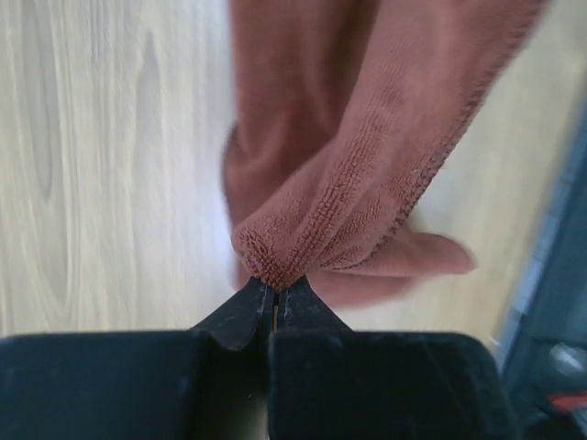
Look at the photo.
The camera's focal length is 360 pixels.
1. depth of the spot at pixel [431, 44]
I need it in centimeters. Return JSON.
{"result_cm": 17.9}
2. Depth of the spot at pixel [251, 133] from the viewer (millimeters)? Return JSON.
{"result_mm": 256}
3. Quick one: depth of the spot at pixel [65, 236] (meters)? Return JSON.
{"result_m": 0.289}
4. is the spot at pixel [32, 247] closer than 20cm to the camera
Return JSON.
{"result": false}
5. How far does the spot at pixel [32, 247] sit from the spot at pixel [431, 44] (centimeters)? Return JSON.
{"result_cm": 32.6}
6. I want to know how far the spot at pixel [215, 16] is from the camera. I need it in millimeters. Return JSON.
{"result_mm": 241}
